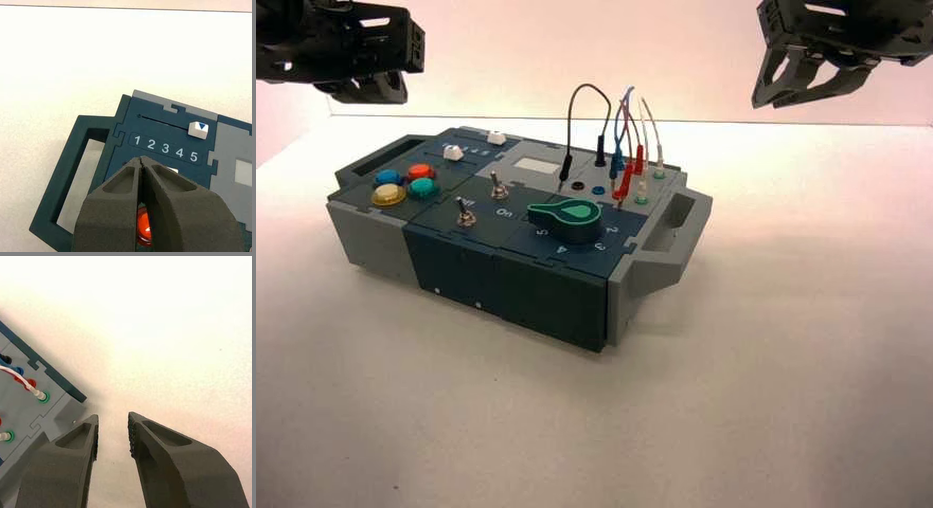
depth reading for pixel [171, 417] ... 30 centimeters.
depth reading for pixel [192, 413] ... 30 centimeters.
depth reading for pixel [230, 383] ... 31 centimeters.
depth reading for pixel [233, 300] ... 34 centimeters.
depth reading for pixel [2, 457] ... 22 centimeters.
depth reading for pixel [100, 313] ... 35 centimeters.
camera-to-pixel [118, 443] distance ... 30 centimeters.
